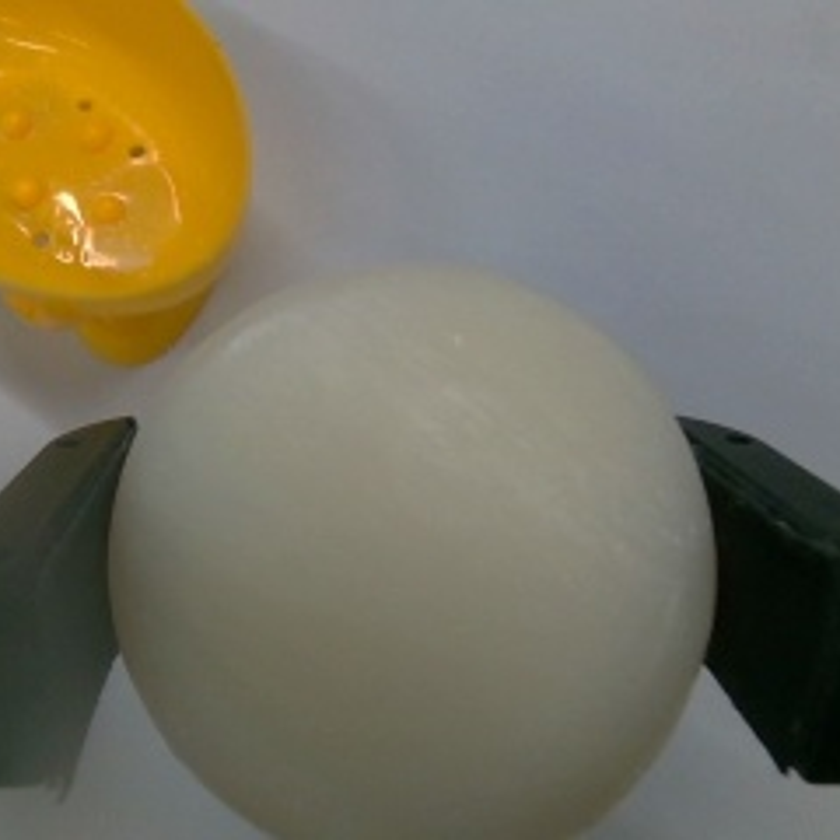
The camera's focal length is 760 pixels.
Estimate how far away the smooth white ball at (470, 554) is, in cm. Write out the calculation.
Actual size ≈ 6.2 cm
Endpoints: (113, 554), (712, 554)
Apparent size = 712 - 113 = 599 px
Distance from the camera = focal length * actual size / apparent size = 760 * 6.2 / 599 = 7.9 cm
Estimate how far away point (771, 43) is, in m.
0.207
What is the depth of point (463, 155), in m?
0.205
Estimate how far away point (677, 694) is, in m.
0.076
